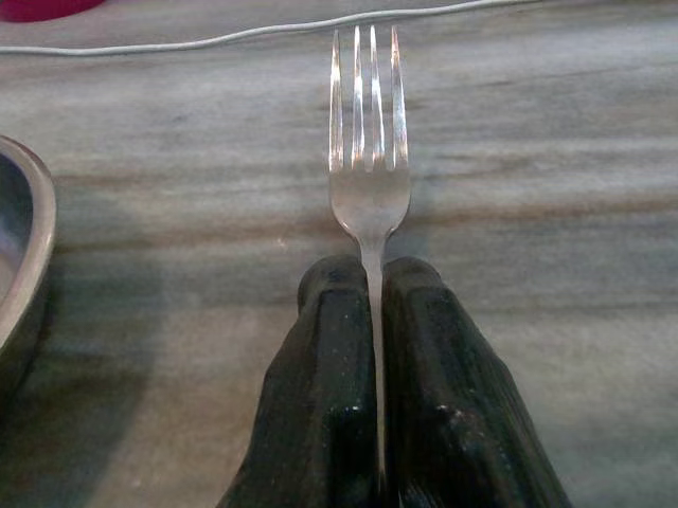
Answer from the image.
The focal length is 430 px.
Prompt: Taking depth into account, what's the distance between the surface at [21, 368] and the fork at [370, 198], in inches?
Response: 3.9 in.

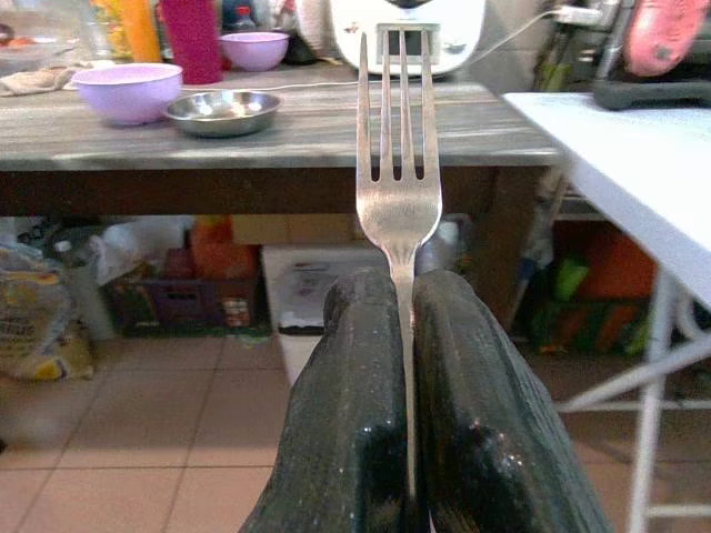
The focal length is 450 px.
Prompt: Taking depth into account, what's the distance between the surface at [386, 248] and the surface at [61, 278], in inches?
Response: 44.7 in.

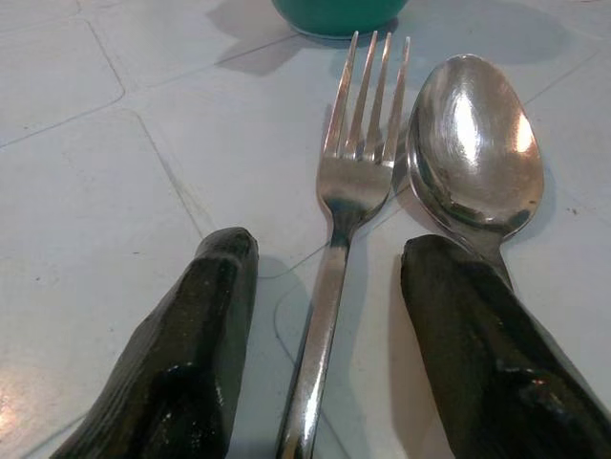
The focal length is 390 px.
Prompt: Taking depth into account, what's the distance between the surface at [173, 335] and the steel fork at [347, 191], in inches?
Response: 2.7 in.

